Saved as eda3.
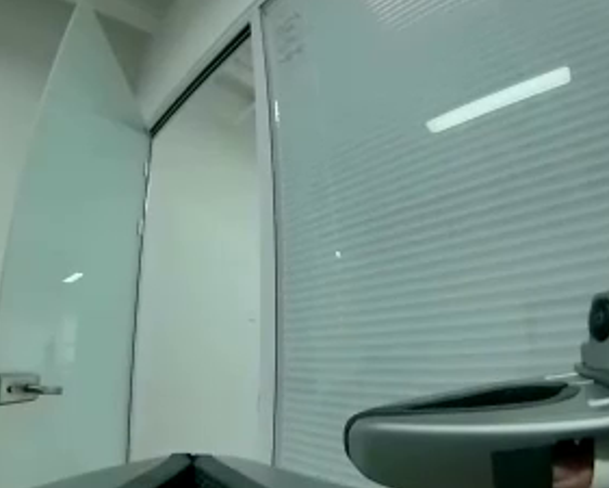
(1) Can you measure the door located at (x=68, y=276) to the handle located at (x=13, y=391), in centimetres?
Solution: About 37.5 cm
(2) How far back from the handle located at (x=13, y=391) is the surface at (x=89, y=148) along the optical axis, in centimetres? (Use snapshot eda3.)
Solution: About 45.1 cm
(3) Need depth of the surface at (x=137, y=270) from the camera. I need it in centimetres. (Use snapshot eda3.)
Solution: About 135.9 cm
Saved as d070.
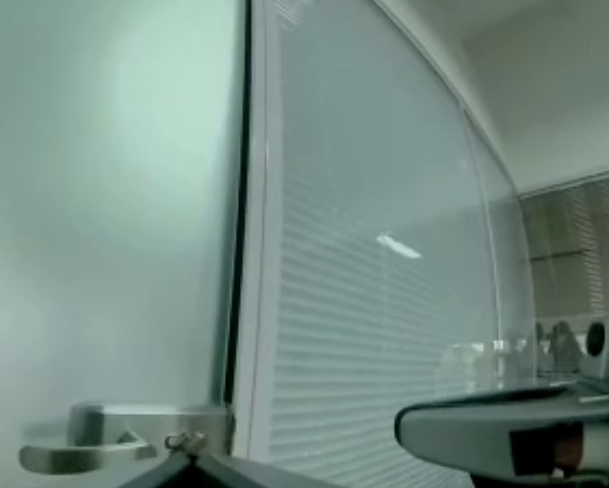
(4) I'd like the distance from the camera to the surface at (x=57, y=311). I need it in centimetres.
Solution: About 23.8 cm
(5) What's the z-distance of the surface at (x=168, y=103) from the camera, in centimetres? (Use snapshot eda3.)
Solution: About 142.5 cm
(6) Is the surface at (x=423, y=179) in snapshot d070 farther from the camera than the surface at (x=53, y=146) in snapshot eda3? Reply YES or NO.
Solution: YES
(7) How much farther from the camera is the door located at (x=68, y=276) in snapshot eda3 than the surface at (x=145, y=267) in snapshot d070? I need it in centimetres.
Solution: 42.9 cm
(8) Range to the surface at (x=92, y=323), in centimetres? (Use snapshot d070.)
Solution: About 25.9 cm
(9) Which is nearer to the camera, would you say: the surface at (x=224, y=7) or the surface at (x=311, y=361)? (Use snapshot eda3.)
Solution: The surface at (x=311, y=361)
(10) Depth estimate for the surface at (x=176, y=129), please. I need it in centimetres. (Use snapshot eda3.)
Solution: About 144.1 cm
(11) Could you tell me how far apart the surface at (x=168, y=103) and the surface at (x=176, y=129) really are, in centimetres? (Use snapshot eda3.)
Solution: About 13.6 cm
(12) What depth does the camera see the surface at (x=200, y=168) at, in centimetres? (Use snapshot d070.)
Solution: About 40.6 cm
